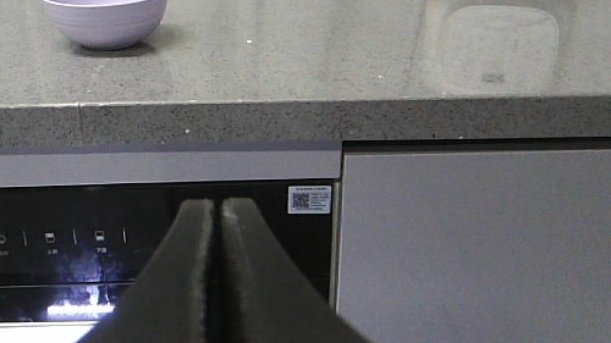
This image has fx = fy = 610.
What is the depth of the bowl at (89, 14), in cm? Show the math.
Actual size ≈ 11.3 cm
Edge pixels: (49, 14), (163, 14)
Size in the image = 163 - 49 = 114 px
Distance = focal length × actual size / size in the image = 610 × 11.3 / 114 = 60.5 cm
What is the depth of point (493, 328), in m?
0.611
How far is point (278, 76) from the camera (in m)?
0.559
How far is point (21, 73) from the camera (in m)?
0.586
